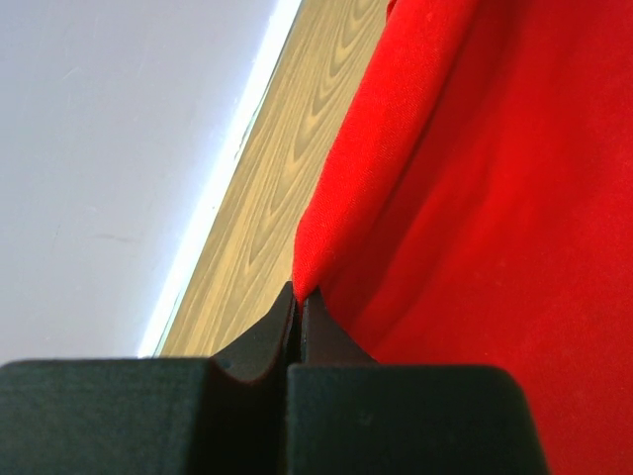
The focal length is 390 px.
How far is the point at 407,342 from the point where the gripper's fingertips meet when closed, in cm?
6.3

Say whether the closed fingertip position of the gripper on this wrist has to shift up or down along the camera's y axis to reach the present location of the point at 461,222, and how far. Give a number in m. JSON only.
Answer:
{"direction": "up", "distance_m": 0.028}

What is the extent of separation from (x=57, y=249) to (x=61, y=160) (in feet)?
0.249

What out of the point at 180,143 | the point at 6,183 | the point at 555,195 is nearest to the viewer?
the point at 555,195

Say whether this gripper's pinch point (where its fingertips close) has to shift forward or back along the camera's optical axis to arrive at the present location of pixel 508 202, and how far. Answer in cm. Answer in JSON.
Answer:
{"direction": "forward", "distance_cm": 2.7}

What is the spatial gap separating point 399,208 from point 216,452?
0.152 meters

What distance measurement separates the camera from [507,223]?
17.5cm

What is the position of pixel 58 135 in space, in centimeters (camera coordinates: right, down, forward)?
(-18.6, -7.6, 27.3)

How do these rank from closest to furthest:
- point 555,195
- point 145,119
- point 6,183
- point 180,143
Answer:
point 555,195
point 6,183
point 145,119
point 180,143

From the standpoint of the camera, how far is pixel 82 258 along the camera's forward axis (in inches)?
12.96

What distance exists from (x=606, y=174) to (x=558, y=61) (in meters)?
0.054

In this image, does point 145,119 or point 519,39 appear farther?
point 145,119

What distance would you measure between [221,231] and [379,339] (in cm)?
20.9

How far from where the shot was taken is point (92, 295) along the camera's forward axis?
0.352 metres

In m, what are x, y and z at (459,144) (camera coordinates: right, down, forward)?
(0.066, -0.046, 0.182)

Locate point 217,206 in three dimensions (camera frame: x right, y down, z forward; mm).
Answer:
(-93, -33, 354)

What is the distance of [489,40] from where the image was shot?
6.84 inches

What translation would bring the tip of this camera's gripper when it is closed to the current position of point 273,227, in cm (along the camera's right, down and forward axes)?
(-2.9, -3.1, 15.3)

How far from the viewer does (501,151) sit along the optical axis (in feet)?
0.584

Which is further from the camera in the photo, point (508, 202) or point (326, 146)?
point (326, 146)

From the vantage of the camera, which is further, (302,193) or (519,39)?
(302,193)

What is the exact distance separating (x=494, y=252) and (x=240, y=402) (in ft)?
0.523

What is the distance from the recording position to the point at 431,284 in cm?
18.5

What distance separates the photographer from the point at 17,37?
0.235 metres

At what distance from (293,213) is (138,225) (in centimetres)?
15.4

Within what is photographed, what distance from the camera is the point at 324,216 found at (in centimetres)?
14.4

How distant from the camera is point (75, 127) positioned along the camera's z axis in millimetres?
278
